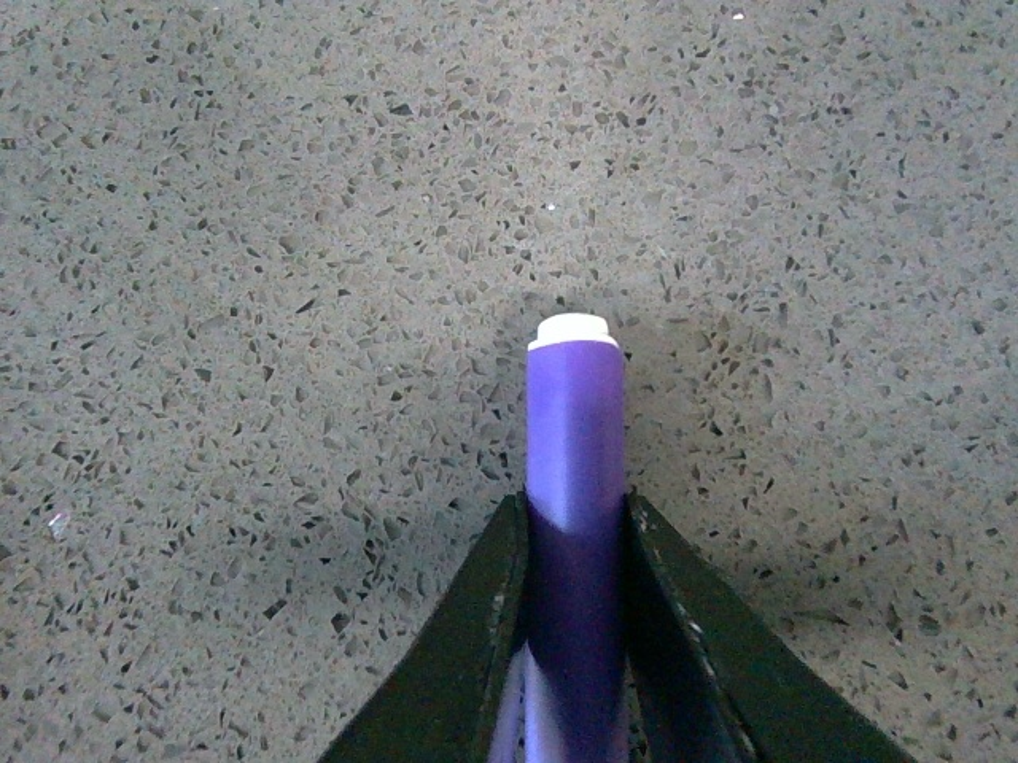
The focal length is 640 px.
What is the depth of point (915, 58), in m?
0.125
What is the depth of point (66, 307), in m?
0.117
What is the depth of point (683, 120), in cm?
12.2
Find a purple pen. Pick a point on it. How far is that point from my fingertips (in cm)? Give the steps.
Where the fingertips would meet: pixel (564, 524), depth: about 10.2 cm
Purple pen: pixel (575, 708), depth: about 8.6 cm
Forward = object depth - fingertip depth = 8.6 - 10.2 = -1.6 cm
Right of the fingertips: about 0.0 cm
Down from the fingertips: about 2.2 cm
Straight-line distance = sqrt(forward^2 + right^2 + down^2) = sqrt((-1.6)^2 + 0.0^2 + 2.2^2) = 2.7 cm
